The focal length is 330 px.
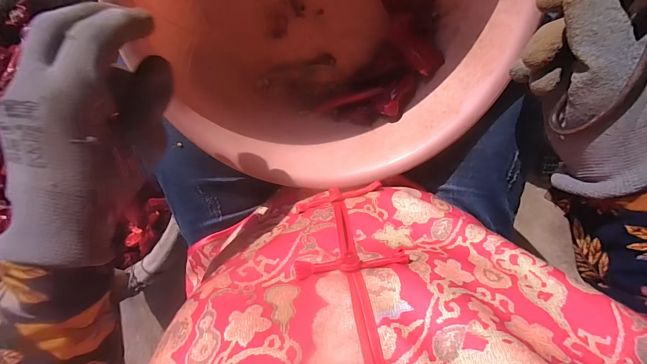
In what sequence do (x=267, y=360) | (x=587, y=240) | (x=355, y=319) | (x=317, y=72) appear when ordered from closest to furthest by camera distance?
(x=267, y=360), (x=355, y=319), (x=587, y=240), (x=317, y=72)

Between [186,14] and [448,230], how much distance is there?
30.8cm

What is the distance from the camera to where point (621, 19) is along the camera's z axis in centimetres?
19.1

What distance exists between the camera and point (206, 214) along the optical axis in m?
0.375

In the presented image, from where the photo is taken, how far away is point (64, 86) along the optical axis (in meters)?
0.174

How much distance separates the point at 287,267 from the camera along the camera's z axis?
0.232 m

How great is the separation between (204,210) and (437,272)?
263mm

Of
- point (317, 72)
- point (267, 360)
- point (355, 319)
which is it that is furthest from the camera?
point (317, 72)

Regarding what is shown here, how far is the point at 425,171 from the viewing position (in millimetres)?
370

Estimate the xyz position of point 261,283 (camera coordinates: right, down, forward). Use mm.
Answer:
(-42, 68, 221)

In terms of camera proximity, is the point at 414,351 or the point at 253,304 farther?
the point at 253,304

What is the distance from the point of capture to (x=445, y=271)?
0.731ft

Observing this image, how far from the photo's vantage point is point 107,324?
0.254m

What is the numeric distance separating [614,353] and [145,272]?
1.806 ft

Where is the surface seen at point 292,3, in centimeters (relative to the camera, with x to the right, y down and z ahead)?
(-3.2, -18.2, 33.6)

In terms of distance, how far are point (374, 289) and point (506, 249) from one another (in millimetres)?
111

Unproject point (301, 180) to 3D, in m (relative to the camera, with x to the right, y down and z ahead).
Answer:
(-0.023, -0.002, 0.341)

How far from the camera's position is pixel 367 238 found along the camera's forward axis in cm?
26.7

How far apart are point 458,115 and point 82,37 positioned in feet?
0.959

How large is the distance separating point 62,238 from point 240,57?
0.244 metres

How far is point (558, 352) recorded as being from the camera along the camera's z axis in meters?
0.183

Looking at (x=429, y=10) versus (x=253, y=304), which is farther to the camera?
(x=429, y=10)
